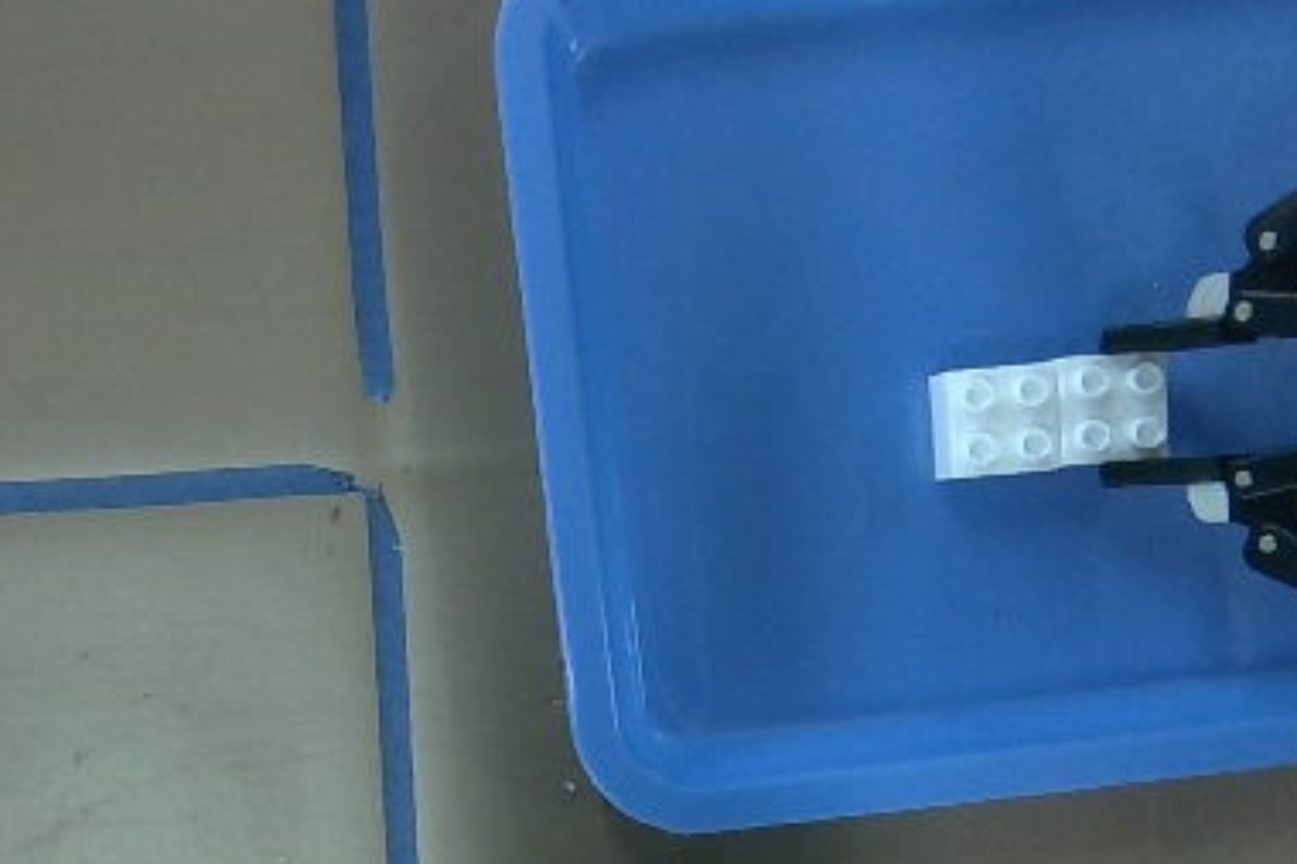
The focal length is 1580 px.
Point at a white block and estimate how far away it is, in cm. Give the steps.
Position in the image: (1097, 408)
Edges: (934, 427), (1165, 401)
Apparent size = sqrt((1165 - 934)**2 + (427 - 401)**2) = 232 px
Real size ~ 6.8 cm
Distance = focal length * real size / apparent size = 1580 * 6.8 / 232 = 46.3 cm
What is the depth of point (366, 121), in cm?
48.7
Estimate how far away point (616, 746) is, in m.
0.47
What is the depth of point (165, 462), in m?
0.50
